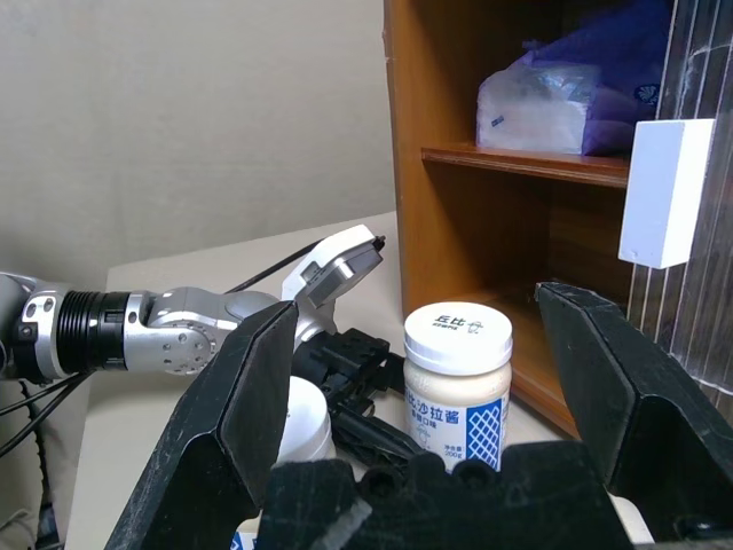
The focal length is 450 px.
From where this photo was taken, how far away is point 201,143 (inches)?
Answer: 36.7 in
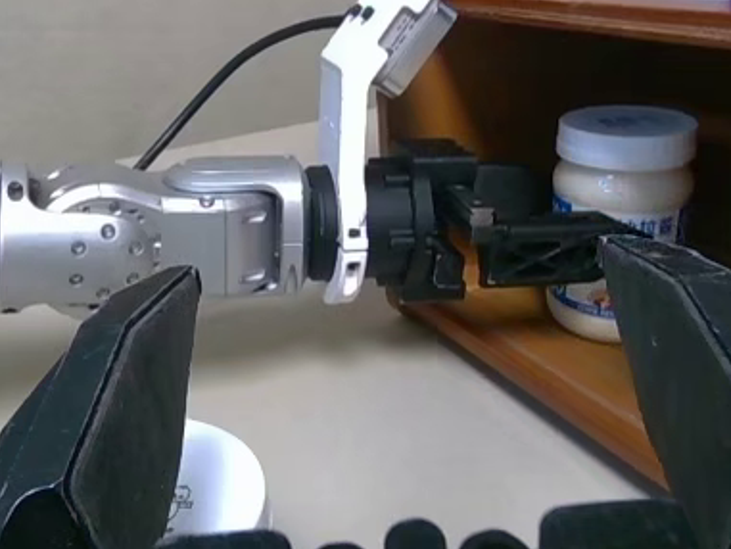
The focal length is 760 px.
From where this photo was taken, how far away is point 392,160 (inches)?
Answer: 11.5 in
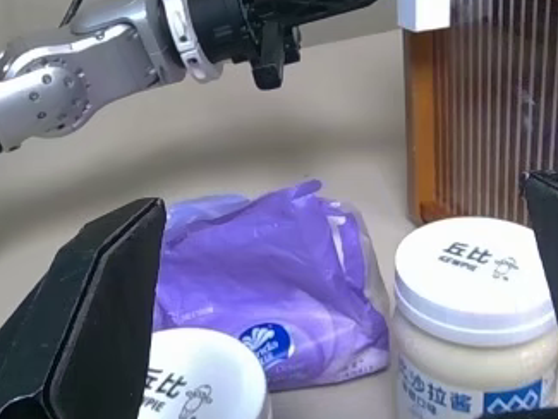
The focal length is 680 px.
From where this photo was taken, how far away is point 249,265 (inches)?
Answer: 11.1 in
